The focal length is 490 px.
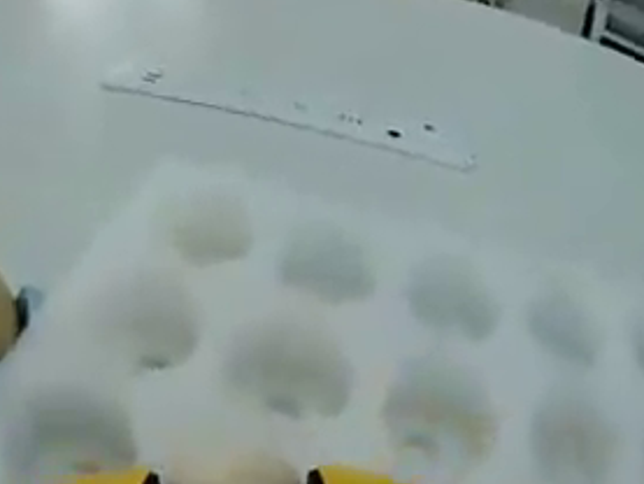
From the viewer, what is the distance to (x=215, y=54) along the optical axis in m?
0.433

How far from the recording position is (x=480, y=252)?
216 millimetres

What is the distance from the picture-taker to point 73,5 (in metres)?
0.555

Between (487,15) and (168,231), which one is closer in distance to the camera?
(168,231)

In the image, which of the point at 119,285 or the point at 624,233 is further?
the point at 624,233

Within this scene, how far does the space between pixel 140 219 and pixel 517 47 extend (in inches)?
23.38

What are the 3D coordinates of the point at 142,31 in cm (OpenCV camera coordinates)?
(-18.8, -23.3, 47.6)

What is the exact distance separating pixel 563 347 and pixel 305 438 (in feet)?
0.371

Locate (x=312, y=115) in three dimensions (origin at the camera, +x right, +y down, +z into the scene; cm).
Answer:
(-0.5, -9.4, 35.8)

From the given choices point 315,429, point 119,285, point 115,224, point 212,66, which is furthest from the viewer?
point 212,66

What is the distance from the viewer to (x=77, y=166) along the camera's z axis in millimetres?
278

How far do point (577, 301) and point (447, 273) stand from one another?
0.066 m

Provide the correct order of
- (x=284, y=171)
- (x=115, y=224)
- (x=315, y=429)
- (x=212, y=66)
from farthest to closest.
(x=212, y=66)
(x=284, y=171)
(x=115, y=224)
(x=315, y=429)

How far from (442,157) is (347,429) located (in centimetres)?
24.0

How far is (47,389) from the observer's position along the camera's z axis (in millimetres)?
134

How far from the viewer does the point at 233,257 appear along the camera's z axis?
193mm

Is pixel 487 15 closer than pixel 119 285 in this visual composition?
No

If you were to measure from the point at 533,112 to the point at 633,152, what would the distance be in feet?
0.384

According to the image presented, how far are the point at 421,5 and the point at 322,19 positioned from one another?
23.1 cm

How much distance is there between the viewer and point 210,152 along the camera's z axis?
11.98 inches

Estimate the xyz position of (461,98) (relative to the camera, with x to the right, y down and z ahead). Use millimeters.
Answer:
(131, -128, 424)

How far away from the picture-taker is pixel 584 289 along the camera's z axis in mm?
209

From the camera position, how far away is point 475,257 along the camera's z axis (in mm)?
214
